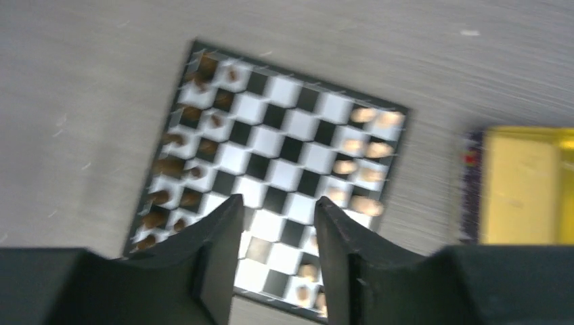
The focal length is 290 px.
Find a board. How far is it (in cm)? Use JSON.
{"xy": [277, 137], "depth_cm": 35.3}
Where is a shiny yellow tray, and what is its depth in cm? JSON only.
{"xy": [526, 202], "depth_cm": 36.2}
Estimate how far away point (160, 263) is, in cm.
6.3
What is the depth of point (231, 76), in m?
0.354
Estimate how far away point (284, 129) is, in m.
0.353
